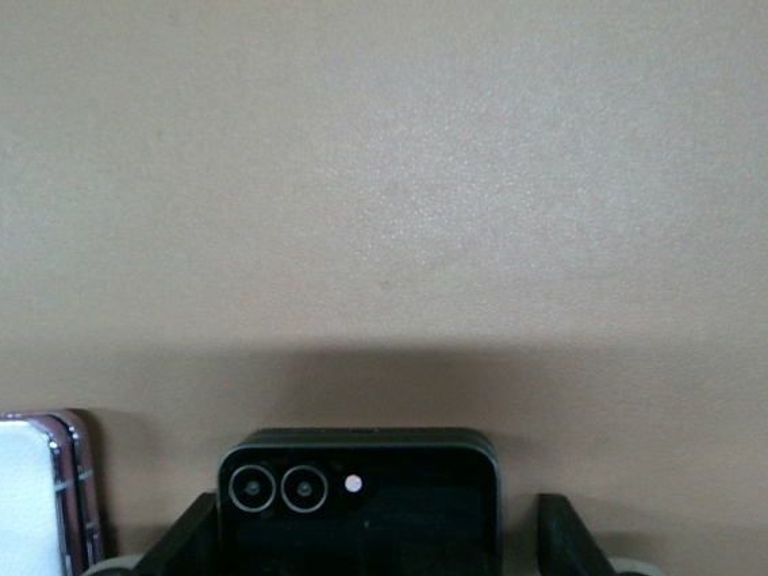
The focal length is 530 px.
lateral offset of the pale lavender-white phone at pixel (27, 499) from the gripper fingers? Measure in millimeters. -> 88 millimeters left, more or less.
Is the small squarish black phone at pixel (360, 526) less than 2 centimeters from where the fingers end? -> No
